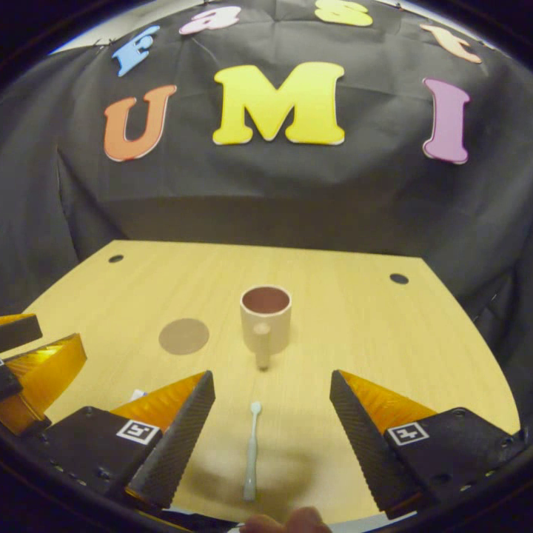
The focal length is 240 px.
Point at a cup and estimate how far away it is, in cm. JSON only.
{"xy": [264, 316], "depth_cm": 31.2}
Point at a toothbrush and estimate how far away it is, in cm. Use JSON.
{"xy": [251, 449], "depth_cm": 22.7}
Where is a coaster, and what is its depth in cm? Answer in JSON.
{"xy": [184, 335], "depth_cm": 40.2}
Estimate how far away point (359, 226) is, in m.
0.62
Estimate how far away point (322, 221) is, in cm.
63.0
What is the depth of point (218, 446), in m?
0.23
